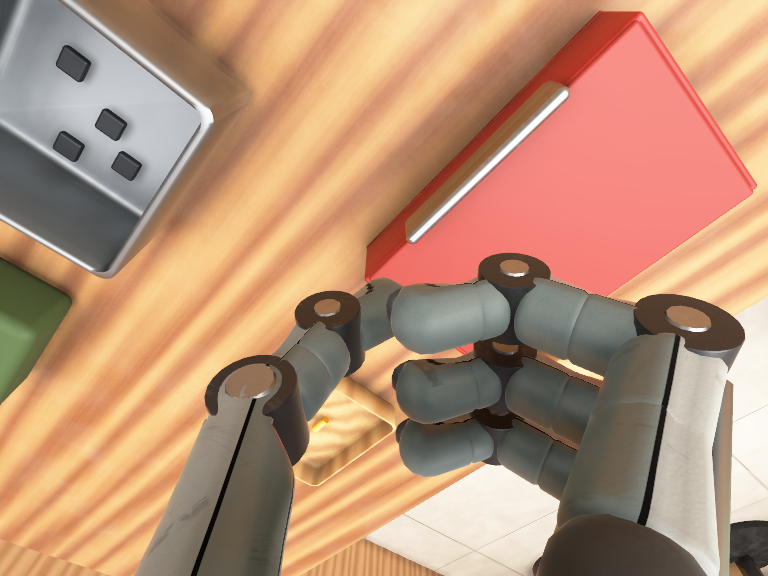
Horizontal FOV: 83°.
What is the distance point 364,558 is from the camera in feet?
6.60

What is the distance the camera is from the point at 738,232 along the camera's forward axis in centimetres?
34.5

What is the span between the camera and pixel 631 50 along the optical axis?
8.87 inches

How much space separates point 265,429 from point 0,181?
0.993 feet

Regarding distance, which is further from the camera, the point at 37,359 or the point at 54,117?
the point at 37,359

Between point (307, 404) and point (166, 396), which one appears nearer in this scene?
point (307, 404)

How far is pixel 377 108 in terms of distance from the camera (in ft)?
0.97

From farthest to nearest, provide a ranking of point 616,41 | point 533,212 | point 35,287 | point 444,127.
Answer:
1. point 35,287
2. point 444,127
3. point 533,212
4. point 616,41

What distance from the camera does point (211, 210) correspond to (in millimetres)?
336

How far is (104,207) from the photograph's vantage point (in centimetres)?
31.2

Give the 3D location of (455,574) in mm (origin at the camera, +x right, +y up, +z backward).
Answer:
(378, -1515, -2278)

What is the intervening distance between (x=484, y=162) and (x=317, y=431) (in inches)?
13.37

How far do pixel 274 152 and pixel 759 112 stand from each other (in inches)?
13.33

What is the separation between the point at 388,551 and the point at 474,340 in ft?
7.97

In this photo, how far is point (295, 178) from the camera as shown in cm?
32.2

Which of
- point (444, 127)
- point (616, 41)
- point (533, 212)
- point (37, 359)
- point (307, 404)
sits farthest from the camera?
point (37, 359)

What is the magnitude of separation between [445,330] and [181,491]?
49 millimetres

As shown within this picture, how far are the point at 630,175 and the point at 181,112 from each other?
293 mm

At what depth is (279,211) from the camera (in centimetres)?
33.7

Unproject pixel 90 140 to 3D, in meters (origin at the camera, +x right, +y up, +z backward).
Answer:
(-0.206, 0.103, -0.302)

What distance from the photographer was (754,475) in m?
1.80

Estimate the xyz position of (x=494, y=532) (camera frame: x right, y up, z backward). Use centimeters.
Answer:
(52.6, -116.4, -205.1)

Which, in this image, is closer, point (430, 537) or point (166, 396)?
point (166, 396)
